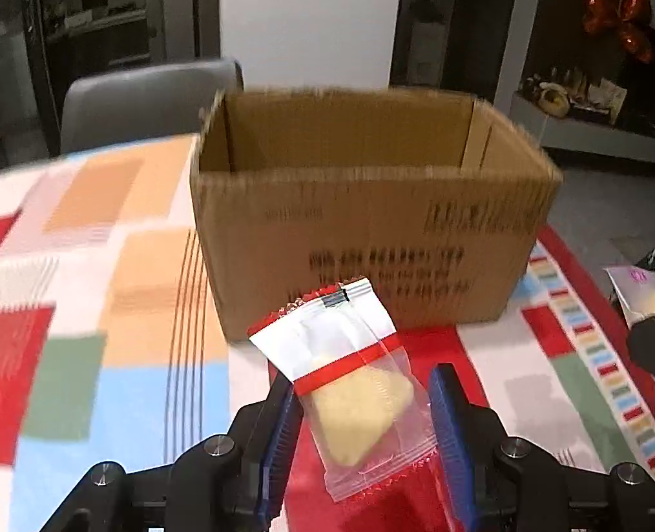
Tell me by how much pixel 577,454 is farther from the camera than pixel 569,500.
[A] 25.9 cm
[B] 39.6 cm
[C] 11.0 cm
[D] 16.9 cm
[D] 16.9 cm
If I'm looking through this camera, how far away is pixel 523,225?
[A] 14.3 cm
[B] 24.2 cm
[B] 24.2 cm
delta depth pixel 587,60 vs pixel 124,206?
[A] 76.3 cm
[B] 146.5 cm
[B] 146.5 cm
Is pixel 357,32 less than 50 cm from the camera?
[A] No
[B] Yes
[A] No
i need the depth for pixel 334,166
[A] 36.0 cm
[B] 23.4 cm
[A] 36.0 cm
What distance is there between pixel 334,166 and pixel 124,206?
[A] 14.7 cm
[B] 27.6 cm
[B] 27.6 cm
